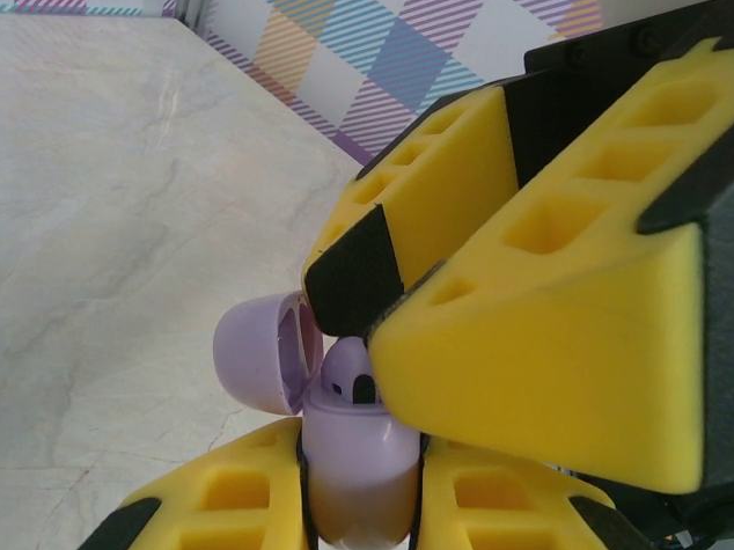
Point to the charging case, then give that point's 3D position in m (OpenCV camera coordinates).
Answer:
(350, 473), at (-0.002, 0.029, 0.067)

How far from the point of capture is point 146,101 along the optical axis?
0.48 m

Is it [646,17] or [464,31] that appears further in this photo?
[464,31]

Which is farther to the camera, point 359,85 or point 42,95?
point 359,85

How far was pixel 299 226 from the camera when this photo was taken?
46.4 centimetres

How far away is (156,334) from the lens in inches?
12.01

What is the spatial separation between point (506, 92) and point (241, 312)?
0.07m

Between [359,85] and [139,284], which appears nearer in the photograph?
[139,284]

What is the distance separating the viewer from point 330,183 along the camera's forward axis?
55.0cm

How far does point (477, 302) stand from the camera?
0.05 meters

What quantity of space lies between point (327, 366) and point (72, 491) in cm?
22.7

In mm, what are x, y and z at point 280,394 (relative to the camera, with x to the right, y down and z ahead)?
(-14, 19, 72)

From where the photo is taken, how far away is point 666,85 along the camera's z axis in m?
0.06

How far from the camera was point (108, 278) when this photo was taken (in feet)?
1.03

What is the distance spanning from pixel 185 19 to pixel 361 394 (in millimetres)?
799

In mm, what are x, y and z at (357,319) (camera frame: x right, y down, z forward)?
(-2, 9, 92)

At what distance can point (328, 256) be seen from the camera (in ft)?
0.28
